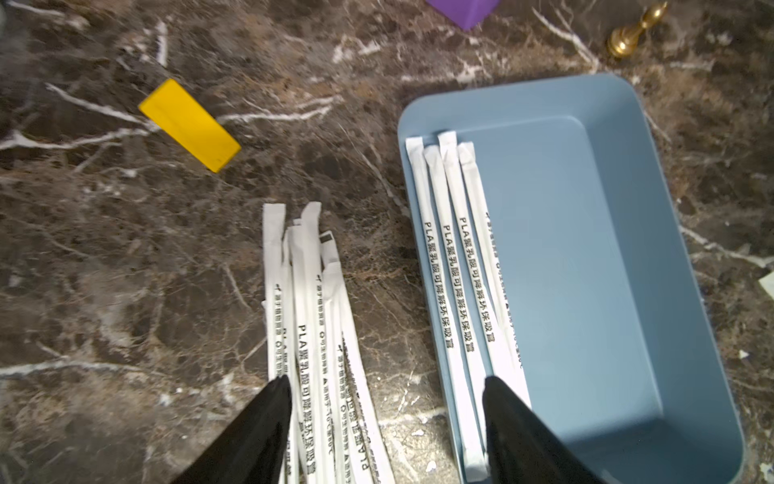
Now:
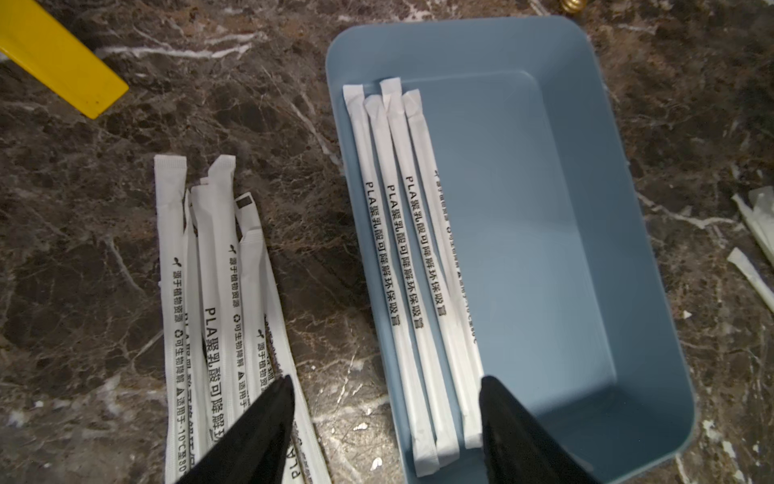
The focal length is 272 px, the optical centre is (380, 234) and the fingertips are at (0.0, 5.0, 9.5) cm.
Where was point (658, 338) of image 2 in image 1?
[705, 375]
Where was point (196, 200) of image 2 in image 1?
[292, 237]
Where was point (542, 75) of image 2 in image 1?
[588, 120]
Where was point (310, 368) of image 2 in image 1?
[376, 379]
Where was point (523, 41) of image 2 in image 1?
[570, 95]
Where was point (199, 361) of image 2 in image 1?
[294, 367]
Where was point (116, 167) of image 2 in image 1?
[231, 210]
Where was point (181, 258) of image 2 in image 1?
[281, 285]
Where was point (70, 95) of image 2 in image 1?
[200, 155]
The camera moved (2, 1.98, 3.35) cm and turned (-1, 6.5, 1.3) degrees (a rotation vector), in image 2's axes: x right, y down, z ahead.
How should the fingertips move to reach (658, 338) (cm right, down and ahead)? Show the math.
In image 1: (705, 375)
Lens distortion: small
Without the rotation = (705, 375) rotated by (1, -6.5, -1.3) degrees = (639, 347)
Shift in x = 639 - 658 = -19 px
Pixels from centre = 639 - 380 = 259 px
Depth = (focal length × move right - pixels from centre × move ahead) / shift = (272 × 2 - 259 × 3.35) / (-19) = (544 - 867.65) / (-19) = -323.65 / (-19) = 17.0 cm
Right of the camera ≈ 17.5 cm
Down from the camera ≈ 6.1 cm
Offset = (right, down, depth) - fingertips = (17.5, 6.1, 17.0) - (0.0, 5.0, 9.5) = (17.5, 1.1, 7.5) cm
Would the fingertips close on that exact spot? no
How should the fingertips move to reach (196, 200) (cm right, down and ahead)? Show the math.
In image 1: (292, 237)
Lens distortion: small
Without the rotation = (292, 237) rotated by (1, -6.5, -1.3) degrees = (257, 235)
Shift in x = 257 - 196 = 61 px
Pixels from centre = 257 - 380 = -123 px
Depth = (focal length × move right - pixels from centre × move ahead) / shift = (272 × 2 - (-123) × 3.35) / 61 = (544 - (-412.05)) / 61 = 956.05 / 61 = 15.7 cm
Right of the camera = (x - centre x) × depth / focal length = (196 - 380) × 15.7 / 272 = -10.6 cm
Down from the camera = (y - centre y) × depth / focal length = (200 - 234) × 15.7 / 272 = -2.0 cm
Offset = (right, down, depth) - fingertips = (-10.6, -2.0, 15.7) - (0.0, 5.0, 9.5) = (-10.6, -7.0, 6.2) cm
Would the fingertips close on that exact spot? no
